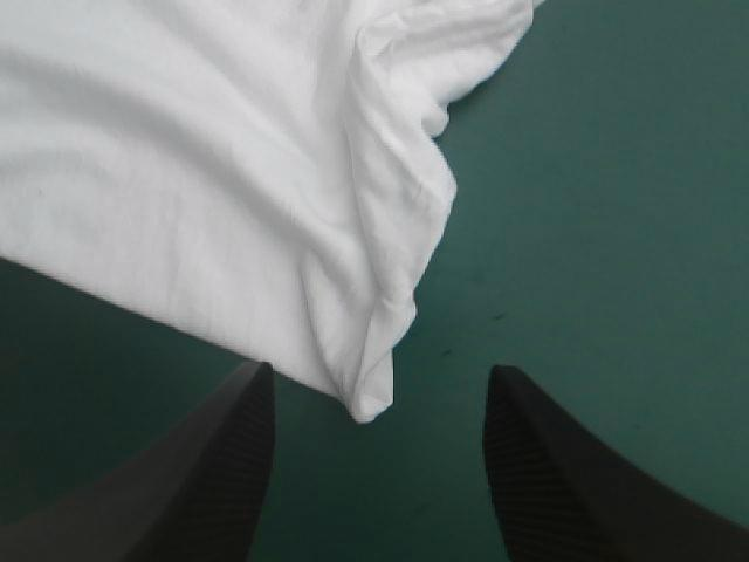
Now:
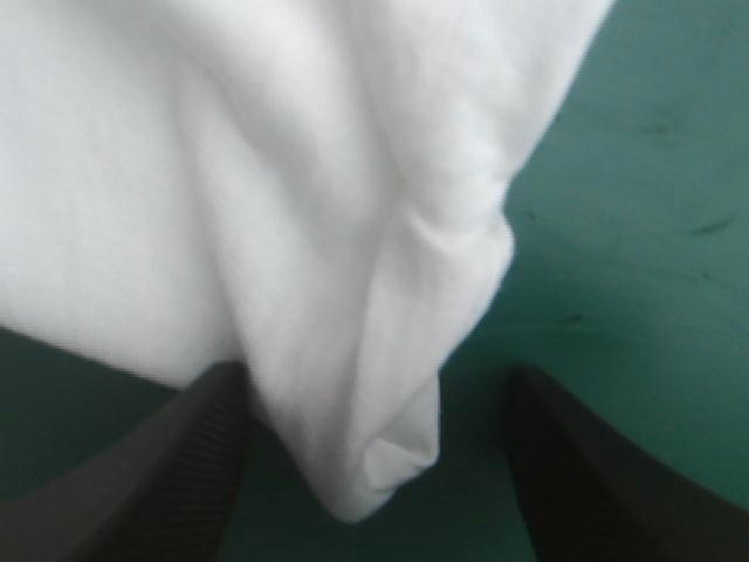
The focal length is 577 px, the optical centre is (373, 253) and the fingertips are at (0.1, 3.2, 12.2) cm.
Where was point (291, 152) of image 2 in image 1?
[342, 279]
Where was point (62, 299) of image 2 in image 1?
[245, 331]
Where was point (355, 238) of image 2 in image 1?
[362, 309]
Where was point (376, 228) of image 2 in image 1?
[372, 305]
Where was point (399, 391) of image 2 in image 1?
[376, 356]
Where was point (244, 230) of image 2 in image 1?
[322, 307]
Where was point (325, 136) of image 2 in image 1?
[354, 273]
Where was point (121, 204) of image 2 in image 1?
[272, 296]
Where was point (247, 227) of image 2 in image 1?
[324, 306]
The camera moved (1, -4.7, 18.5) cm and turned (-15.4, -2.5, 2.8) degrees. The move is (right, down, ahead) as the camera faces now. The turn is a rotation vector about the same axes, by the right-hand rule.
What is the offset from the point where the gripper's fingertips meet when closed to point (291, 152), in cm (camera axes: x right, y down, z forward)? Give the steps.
In image 1: (342, 279)
Lens distortion: small
With the camera's turn undone = (342, 279) rotated by (15.4, 2.5, -2.8) degrees = (364, 123)
Parallax in x = 364 - 291 = 73 px
Pixels from centre = 364 - 373 = -9 px
Depth = (focal length · move right - pixels from centre · move ahead) / parallax = (577 · 1 - (-9) · 18.5) / 73 = (577 - (-166.5)) / 73 = 743.5 / 73 = 10.2 cm
Right of the camera = (x - centre x) · depth / focal length = (291 - 373) · 10.2 / 577 = -1.4 cm
Down from the camera = (y - centre y) · depth / focal length = (152 - 253) · 10.2 / 577 = -1.8 cm
From the fingertips = (right, down, depth) - fingertips = (-1.4, -1.8, 10.2) - (0.1, 3.2, 12.2) = (-1.5, -5.0, -2.0) cm
Between the fingers? no
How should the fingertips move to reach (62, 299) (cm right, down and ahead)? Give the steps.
In image 1: (245, 331)
Lens distortion: small
With the camera's turn undone = (245, 331) rotated by (15.4, 2.5, -2.8) degrees = (272, 181)
Parallax in x = 272 - 62 = 210 px
Pixels from centre = 272 - 373 = -101 px
Depth = (focal length · move right - pixels from centre · move ahead) / parallax = (577 · 1 - (-101) · 18.5) / 210 = (577 - (-1868.5)) / 210 = 2445.5 / 210 = 11.6 cm
Right of the camera = (x - centre x) · depth / focal length = (62 - 373) · 11.6 / 577 = -6.3 cm
Down from the camera = (y - centre y) · depth / focal length = (299 - 253) · 11.6 / 577 = 0.9 cm
From the fingertips = (right, down, depth) - fingertips = (-6.3, 0.9, 11.6) - (0.1, 3.2, 12.2) = (-6.4, -2.3, -0.6) cm
Between the fingers? no
